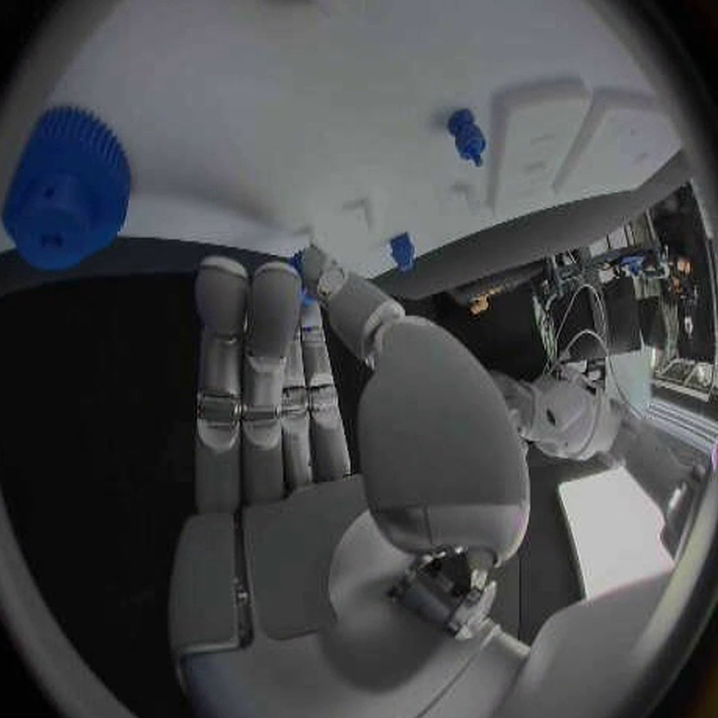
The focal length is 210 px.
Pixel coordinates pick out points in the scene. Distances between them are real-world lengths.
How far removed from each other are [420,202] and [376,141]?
2.69 inches

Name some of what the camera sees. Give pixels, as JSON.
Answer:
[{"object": "board", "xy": [291, 77]}, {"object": "blue gear", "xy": [66, 186]}]

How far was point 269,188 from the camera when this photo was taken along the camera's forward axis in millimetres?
87

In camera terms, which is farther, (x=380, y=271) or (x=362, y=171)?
(x=380, y=271)

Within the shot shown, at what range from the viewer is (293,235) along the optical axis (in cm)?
13.3

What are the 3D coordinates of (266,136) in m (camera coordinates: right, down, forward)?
(-0.035, -0.069, 0.060)

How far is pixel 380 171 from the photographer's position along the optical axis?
9.7 centimetres

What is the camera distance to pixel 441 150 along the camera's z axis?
87 millimetres

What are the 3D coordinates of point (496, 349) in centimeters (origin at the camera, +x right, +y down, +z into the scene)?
(158.4, -8.4, 214.6)

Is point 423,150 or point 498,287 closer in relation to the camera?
point 423,150

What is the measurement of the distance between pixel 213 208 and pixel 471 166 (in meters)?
0.149

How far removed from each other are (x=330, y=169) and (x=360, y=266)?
0.147m

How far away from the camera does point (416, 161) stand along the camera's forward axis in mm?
94

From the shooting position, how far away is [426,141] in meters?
0.080

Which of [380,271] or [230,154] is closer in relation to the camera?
[230,154]

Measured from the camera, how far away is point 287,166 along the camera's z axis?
0.255 ft

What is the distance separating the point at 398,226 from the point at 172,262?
0.178 meters

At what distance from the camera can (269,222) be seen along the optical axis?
0.112 m
